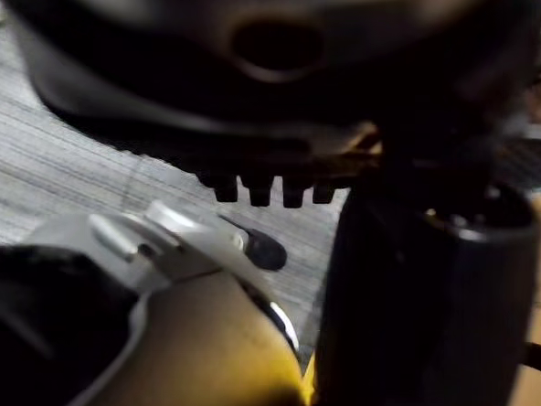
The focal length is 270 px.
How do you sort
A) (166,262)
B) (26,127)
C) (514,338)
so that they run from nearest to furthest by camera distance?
(514,338)
(166,262)
(26,127)

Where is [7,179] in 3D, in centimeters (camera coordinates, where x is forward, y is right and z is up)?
(52.2, -48.1, 4.2)

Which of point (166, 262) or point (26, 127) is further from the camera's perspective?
point (26, 127)

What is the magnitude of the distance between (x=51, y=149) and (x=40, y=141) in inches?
0.92

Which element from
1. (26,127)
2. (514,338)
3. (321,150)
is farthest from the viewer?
(26,127)

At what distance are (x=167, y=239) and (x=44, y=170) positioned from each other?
1.856 ft

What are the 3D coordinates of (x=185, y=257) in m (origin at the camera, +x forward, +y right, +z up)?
(0.111, -0.034, -0.022)

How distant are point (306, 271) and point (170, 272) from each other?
0.562 metres

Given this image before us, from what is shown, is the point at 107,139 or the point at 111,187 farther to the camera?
the point at 111,187

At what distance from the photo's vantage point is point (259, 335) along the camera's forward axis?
0.310 feet

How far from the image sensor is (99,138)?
64 millimetres

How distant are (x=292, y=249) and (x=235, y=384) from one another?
565 millimetres

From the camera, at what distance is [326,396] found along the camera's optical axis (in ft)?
0.200

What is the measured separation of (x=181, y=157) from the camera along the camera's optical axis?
0.238 ft

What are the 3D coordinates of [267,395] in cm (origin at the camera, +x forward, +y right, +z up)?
(7.2, -0.1, -5.2)

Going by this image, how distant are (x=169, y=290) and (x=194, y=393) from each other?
33mm

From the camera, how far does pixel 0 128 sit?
524mm

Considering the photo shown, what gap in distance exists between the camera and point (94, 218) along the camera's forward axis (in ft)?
0.344

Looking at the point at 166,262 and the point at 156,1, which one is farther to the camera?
the point at 166,262

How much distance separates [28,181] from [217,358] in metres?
0.636

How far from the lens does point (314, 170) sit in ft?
0.245

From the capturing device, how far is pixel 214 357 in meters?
0.069

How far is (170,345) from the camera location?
0.063 meters
